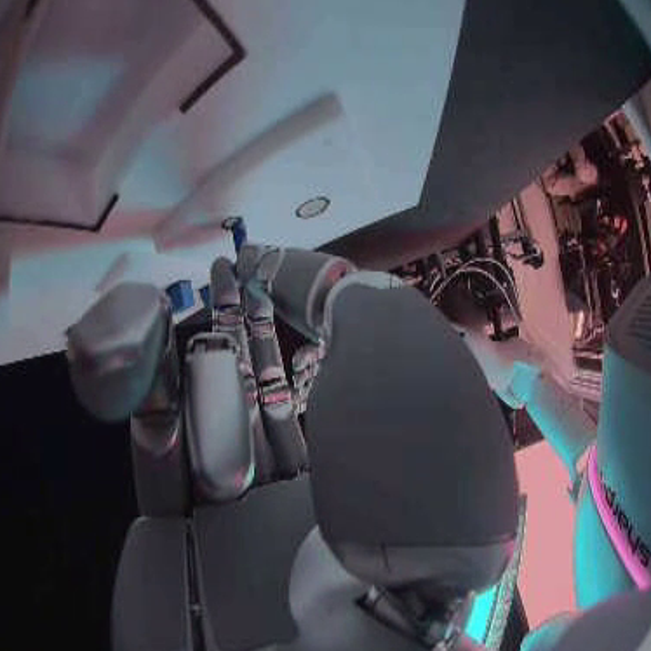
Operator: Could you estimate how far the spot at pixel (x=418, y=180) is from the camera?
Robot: approx. 0.164 m
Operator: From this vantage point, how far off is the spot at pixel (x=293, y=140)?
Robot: approx. 0.085 m
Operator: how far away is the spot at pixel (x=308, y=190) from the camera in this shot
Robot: approx. 0.128 m
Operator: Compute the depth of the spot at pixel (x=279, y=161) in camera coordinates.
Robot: approx. 0.094 m
